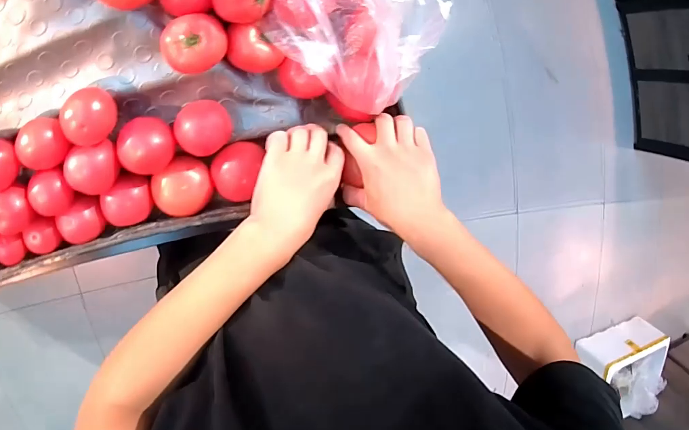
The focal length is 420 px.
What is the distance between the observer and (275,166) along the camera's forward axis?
445 millimetres

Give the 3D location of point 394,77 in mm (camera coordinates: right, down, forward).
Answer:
(58, -150, 434)

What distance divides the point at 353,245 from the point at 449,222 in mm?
141

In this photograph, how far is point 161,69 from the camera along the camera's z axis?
1.390 ft

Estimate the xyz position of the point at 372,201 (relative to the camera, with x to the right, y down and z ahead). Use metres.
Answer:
(0.032, -0.016, 0.475)

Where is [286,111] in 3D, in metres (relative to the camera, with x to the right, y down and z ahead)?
(-0.069, -0.134, 0.521)

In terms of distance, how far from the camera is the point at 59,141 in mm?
401

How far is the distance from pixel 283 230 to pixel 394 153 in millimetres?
157

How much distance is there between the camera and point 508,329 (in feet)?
1.326

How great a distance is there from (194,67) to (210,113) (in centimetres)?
6.9

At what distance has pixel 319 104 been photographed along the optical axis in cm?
55.3

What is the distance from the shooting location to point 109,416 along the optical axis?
29.8 cm

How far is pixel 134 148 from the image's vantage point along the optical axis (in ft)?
1.401

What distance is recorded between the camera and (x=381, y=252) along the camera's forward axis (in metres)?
0.543

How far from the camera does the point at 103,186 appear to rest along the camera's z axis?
0.445m
